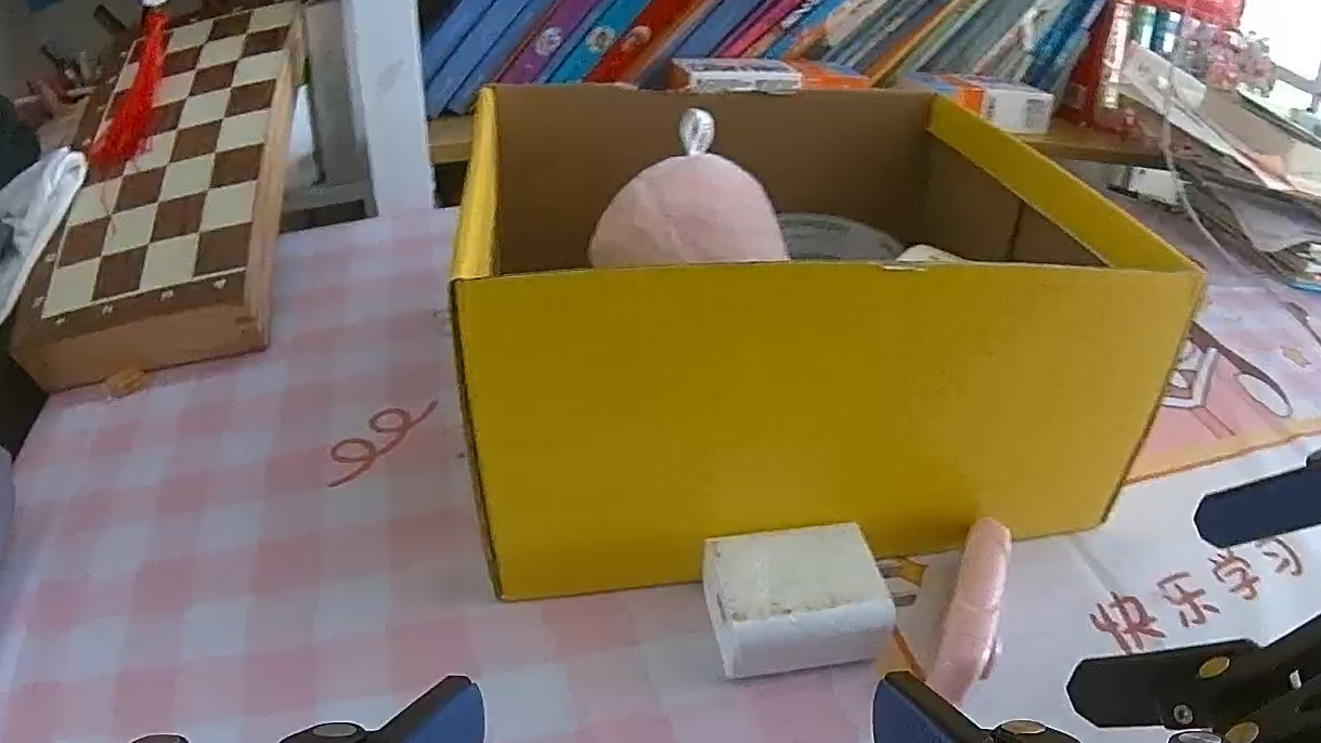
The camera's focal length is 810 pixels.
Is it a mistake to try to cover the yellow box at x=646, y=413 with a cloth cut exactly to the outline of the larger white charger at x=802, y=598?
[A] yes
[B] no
A
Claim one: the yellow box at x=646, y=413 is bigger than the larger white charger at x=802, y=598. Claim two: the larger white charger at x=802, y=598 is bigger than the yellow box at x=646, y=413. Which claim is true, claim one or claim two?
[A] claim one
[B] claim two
A
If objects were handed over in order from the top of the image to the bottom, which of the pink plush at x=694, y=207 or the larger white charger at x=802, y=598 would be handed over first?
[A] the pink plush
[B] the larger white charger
A
